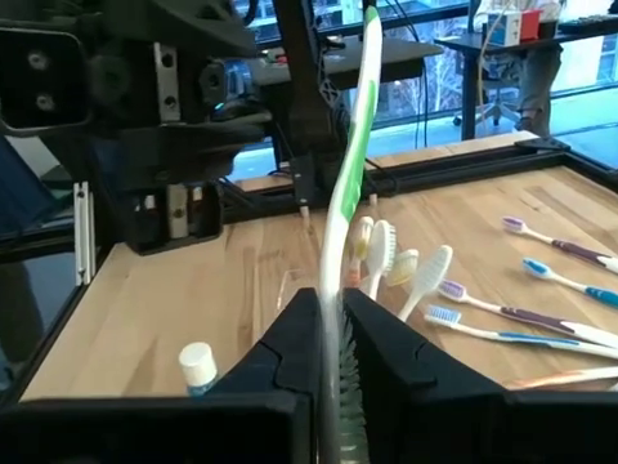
Q: Which of these is closer to the viewer: pixel (385, 41) or pixel (507, 23)?
A: pixel (385, 41)
Q: Which of these is closer to the viewer: pixel (77, 387) or the green-and-white toothbrush at (354, 145)?
A: the green-and-white toothbrush at (354, 145)
Q: Which of these is closer to the viewer: pixel (443, 172) or pixel (119, 103)?
A: pixel (119, 103)
Q: Which of these is closer to the viewer: pixel (506, 223) or pixel (543, 134)?
A: pixel (506, 223)
Q: dist pixel (385, 41) to the green-and-white toothbrush at (354, 145)? (Unit: cm) Roughly is fine.
A: roughly 119cm
Q: Can you estimate how far pixel (506, 223) is from pixel (507, 23)? (Unit: cm) Roughly is fine.
A: roughly 193cm
Q: How much is the distance from pixel (543, 134) to pixel (119, 103)? (Unit: cm) Roughly is fine.
A: roughly 308cm
